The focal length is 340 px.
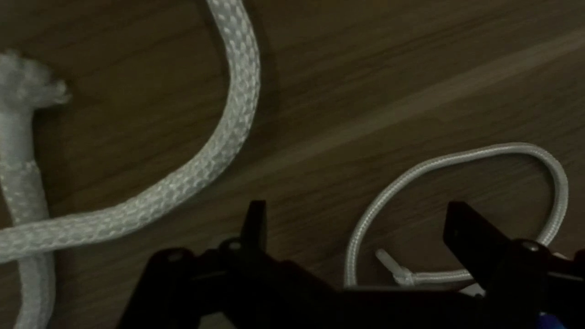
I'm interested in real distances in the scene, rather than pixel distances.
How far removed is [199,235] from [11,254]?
8.0cm

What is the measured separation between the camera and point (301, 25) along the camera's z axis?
158 millimetres

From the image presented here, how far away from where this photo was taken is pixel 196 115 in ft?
0.53

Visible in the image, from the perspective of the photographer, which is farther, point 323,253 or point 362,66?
point 323,253

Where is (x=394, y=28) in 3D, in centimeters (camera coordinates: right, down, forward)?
(5.0, -6.9, 16.7)

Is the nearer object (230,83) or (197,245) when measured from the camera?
(230,83)

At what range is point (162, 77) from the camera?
6.04 inches

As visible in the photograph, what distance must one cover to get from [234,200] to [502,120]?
162 mm

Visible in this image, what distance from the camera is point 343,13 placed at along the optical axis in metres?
0.16

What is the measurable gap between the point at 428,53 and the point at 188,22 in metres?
0.12

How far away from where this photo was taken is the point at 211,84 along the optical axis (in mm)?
158

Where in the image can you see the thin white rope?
(507, 147)

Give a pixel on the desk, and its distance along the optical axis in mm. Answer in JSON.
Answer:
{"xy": [343, 69], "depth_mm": 169}

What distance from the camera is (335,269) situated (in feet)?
0.69

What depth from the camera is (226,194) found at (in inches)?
7.04

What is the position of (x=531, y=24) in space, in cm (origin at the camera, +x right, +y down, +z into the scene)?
(12.8, -7.7, 18.1)

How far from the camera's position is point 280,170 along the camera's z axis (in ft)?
0.59

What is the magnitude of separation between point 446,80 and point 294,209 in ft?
0.36

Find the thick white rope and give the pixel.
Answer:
[242,69]
